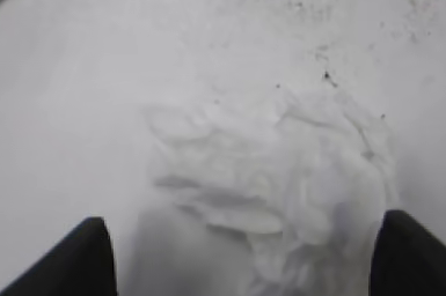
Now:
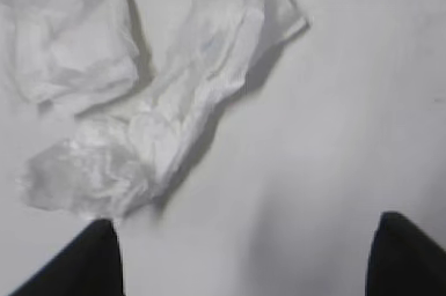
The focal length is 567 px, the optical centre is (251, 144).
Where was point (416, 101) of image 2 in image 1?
[194, 92]
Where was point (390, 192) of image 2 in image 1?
[125, 199]
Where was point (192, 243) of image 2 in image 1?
out of view
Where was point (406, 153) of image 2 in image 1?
[160, 154]
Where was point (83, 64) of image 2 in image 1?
out of view
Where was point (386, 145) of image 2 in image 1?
[139, 136]
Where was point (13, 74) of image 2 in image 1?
out of view
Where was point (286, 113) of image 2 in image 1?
[20, 50]
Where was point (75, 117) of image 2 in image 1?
out of view
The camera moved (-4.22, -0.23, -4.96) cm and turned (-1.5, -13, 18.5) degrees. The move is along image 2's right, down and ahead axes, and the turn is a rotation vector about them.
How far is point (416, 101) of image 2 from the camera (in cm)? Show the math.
Match in image 1: (194, 92)
Lens distortion: small
Corrected for the turn = (194, 92) rotated by (1.5, 13, -18.5) degrees = (305, 77)
Disparity in x = 305 − 416 = -111 px
Pixels from centre = 305 − 251 = 54 px
Depth = (focal length × move right − pixels from centre × move ahead) ÷ disparity = (567 × (-4.22) − 54 × (-4.96)) ÷ (-111) = (-2392.74 − (-267.84)) ÷ (-111) = -2124.9 ÷ (-111) = 19.1 cm
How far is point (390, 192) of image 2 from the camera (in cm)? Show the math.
Match in image 1: (125, 199)
Lens distortion: small
Corrected for the turn = (125, 199) rotated by (1.5, 13, -18.5) degrees = (275, 199)
Disparity in x = 275 − 390 = -115 px
Pixels from centre = 275 − 251 = 24 px
Depth = (focal length × move right − pixels from centre × move ahead) ÷ disparity = (567 × (-4.22) − 24 × (-4.96)) ÷ (-115) = (-2392.74 − (-119.04)) ÷ (-115) = -2273.7 ÷ (-115) = 19.8 cm
